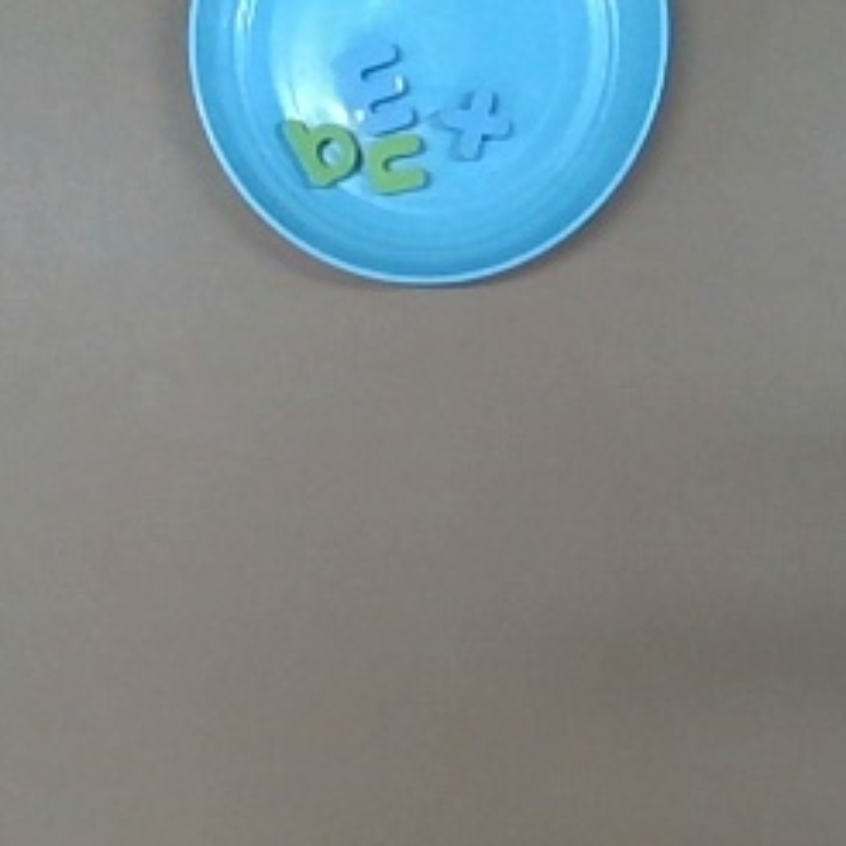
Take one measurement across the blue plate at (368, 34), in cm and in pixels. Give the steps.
Real span ≈ 19.8 cm
Endpoints: (190, 34), (665, 34)
Span in the image = 665 − 190 = 475 px
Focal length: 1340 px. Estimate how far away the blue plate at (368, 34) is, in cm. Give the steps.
Depth = focal length × real span / span in the image = 1340 × 19.8 / 475 = 55.9 cm
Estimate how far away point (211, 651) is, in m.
0.63
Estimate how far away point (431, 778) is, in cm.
63.8
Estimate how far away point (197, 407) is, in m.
0.61
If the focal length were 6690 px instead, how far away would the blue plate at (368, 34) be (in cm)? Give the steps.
Depth = focal length × real span / span in the image = 6690 × 19.8 / 475 = 278.9 cm
